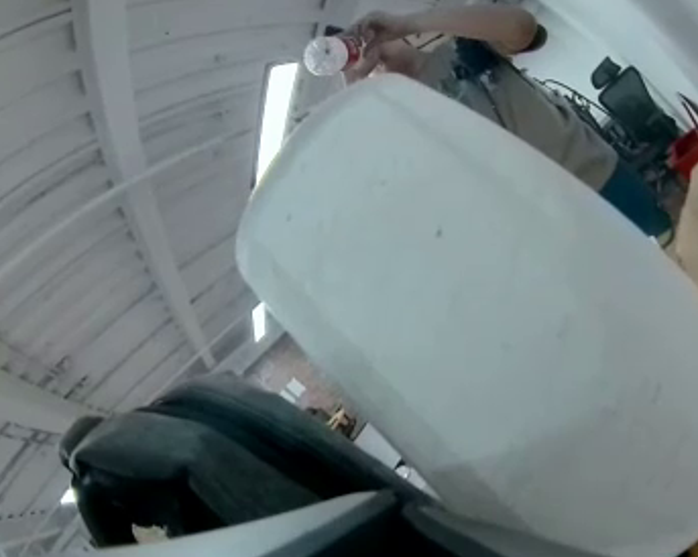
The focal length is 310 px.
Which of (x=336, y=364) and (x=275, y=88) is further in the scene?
(x=275, y=88)

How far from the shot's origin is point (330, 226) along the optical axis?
0.083 meters

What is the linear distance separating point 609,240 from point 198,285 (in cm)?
407.7

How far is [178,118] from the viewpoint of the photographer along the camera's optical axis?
1991 millimetres

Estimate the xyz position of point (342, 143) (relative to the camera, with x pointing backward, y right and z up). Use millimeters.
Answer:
(-83, -2, 37)

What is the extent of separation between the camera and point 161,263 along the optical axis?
2.561 metres

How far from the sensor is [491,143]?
3.08 inches

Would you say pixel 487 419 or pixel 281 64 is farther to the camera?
pixel 281 64

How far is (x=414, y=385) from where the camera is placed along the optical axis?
74 mm

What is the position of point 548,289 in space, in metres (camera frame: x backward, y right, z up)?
(-0.062, 0.046, -0.001)

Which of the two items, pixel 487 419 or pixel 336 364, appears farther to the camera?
pixel 336 364

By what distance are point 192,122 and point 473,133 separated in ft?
8.504

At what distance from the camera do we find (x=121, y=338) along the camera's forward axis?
2926 millimetres

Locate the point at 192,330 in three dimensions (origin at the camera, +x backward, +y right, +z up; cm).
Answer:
(-373.0, -199.8, -59.6)

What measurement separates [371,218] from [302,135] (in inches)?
1.26

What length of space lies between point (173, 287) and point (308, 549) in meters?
3.322

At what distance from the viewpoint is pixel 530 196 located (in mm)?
70

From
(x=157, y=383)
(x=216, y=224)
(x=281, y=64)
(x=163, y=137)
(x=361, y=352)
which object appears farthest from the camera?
(x=157, y=383)

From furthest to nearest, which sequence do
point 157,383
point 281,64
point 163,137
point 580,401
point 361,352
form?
point 157,383 > point 163,137 > point 281,64 > point 361,352 > point 580,401

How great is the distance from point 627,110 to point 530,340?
331.6 cm

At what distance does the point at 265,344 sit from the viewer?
16.186 ft

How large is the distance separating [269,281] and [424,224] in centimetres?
5.3

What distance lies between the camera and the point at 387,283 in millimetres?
76
